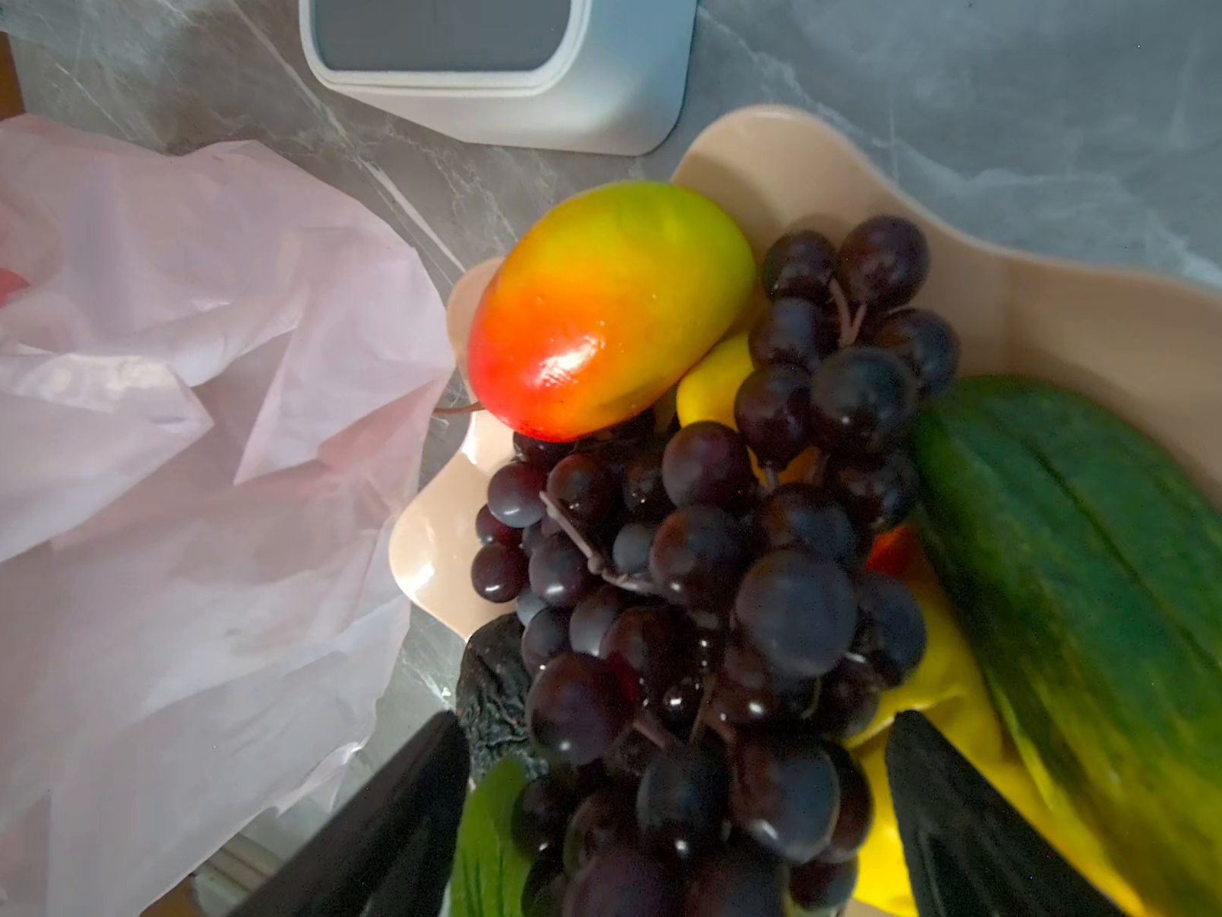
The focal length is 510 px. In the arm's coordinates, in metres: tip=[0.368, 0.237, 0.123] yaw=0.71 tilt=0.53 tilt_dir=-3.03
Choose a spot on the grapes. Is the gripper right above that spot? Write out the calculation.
Grapes: pixel (706, 594)
Going straight down, the gripper lands at: (689, 741)
Error right in the picture: about 0.002 m
Error up in the picture: about 0.026 m
Picture right, in the arm's axes = (cos(yaw), sin(yaw)) = (cos(0.71), sin(0.71)) = (0.758, 0.652)
Picture up, in the arm's axes = (-sin(yaw), cos(yaw)) = (-0.652, 0.758)
Move = error right * picture right + error up * picture up = 0.002 * (0.758, 0.652) + 0.026 * (-0.652, 0.758) = (-0.015, 0.021) m
Goal = tip + move = (0.368, 0.237) + (-0.015, 0.021) = (0.353, 0.258) m
Length of the move = sqrt((-0.015)^2 + 0.021^2) = 0.026 m
Lined up (within 0.02 m)? 0.026 >= 0.02, so no
